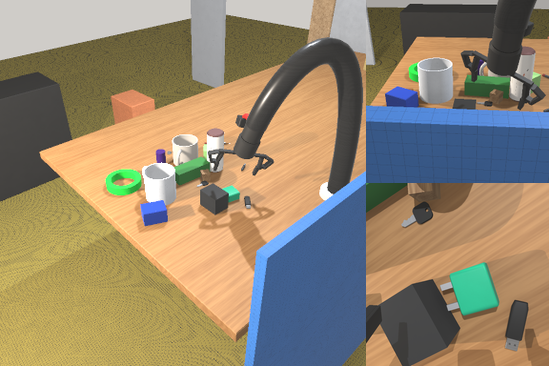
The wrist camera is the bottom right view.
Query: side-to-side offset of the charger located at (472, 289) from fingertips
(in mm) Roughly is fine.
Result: 9 right
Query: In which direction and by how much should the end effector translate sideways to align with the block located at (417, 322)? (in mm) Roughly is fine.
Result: 41 left
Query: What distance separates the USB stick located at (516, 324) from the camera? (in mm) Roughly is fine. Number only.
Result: 196
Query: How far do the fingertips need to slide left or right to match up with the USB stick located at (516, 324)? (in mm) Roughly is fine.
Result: 53 right
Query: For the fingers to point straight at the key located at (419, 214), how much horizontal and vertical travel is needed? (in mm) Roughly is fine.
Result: 48 left, then 59 up
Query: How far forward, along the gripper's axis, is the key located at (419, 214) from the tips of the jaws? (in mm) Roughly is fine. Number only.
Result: 119
